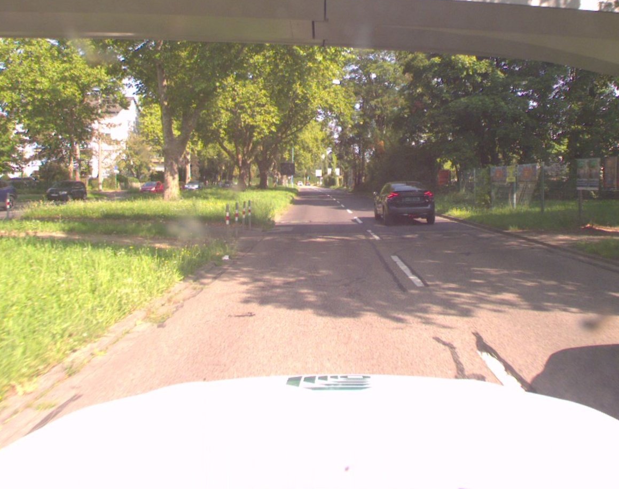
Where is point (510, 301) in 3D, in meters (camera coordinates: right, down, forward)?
(2.49, 0.68, 6.44)

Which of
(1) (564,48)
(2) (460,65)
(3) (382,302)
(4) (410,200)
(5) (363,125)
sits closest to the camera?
(3) (382,302)

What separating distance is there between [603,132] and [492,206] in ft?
30.2

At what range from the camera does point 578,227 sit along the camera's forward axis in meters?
14.0

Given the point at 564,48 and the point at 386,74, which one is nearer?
the point at 564,48

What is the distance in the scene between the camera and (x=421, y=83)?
27717 millimetres

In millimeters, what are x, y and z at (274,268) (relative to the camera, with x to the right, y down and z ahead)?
(-600, 397, 9358)

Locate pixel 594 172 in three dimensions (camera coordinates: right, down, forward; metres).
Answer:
(7.63, -1.90, 13.51)

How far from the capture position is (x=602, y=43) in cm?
1113

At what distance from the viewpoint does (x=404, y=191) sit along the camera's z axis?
17.1 m

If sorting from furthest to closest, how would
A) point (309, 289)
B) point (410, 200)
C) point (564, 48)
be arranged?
point (410, 200), point (564, 48), point (309, 289)

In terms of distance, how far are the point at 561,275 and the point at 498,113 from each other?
62.6 ft

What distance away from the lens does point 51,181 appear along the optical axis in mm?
58514

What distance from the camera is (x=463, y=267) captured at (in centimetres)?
886

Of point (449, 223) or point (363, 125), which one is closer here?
point (449, 223)

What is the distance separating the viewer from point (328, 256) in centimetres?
1060

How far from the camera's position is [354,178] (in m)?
68.0

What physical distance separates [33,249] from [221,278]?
3.08 m

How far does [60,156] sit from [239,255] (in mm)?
60390

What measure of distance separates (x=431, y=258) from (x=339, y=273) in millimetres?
2259

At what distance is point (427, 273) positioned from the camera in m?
8.42

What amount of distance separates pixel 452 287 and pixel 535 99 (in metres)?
22.5

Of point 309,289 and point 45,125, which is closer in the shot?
point 309,289
